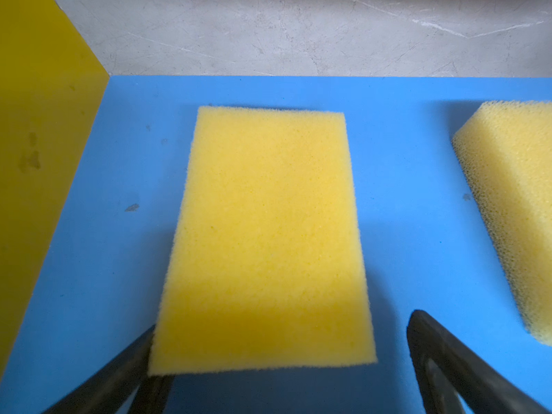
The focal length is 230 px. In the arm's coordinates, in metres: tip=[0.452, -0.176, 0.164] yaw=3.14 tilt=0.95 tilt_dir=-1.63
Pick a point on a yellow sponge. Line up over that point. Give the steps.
Yellow sponge: at (265, 236)
Going straight down, the gripper lands at: (293, 330)
Error right in the image: about -0.011 m
Error up in the image: about 0.029 m
Image right, in the arm's axes = (cos(yaw), sin(yaw)) = (cos(3.14), sin(3.14)) = (-1.000, 0.002)
Image up, in the arm's axes = (-sin(yaw), cos(yaw)) = (-0.002, -1.000)
Move = error right * image right + error up * image up = -0.011 * (-1.000, 0.002) + 0.029 * (-0.002, -1.000) = (0.011, -0.029) m
Target = tip + move = (0.452, -0.176) + (0.011, -0.029) = (0.463, -0.205) m
Length of the move = sqrt(0.011^2 + (-0.029)^2) = 0.031 m
Lined up before moving (within 0.02 m)? 0.031 >= 0.02, so no
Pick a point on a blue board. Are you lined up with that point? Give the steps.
Blue board: at (412, 179)
Going straight down, the gripper lands at: (293, 330)
Error right in the image: about 0.070 m
Error up in the image: about 0.071 m
Image right, in the arm's axes = (cos(yaw), sin(yaw)) = (cos(3.14), sin(3.14)) = (-1.000, 0.002)
Image up, in the arm's axes = (-sin(yaw), cos(yaw)) = (-0.002, -1.000)
Move = error right * image right + error up * image up = 0.070 * (-1.000, 0.002) + 0.071 * (-0.002, -1.000) = (-0.070, -0.071) m
Target = tip + move = (0.452, -0.176) + (-0.070, -0.071) = (0.382, -0.247) m
Length of the move = sqrt((-0.070)^2 + (-0.071)^2) = 0.100 m
Lined up (within 0.02 m)? 0.100 >= 0.02, so no
